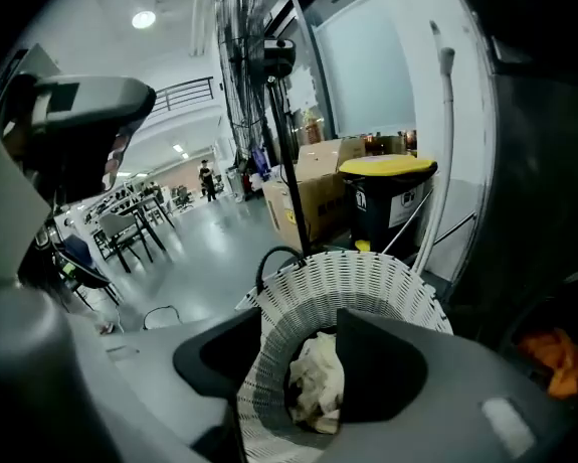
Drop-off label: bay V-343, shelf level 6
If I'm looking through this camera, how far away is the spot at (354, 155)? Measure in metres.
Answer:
0.95 m
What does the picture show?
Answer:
A wide indoor room seen past dark gripper fingers, with a woven basket holding pale cloth, a cardboard box, a black bin, and tables and chairs further back.
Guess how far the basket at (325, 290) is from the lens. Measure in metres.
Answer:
0.39 m
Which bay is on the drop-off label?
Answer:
Bay V-343.
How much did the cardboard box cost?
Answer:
Can't tell from the photo.
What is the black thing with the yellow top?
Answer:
It is a bin with a yellow lid.
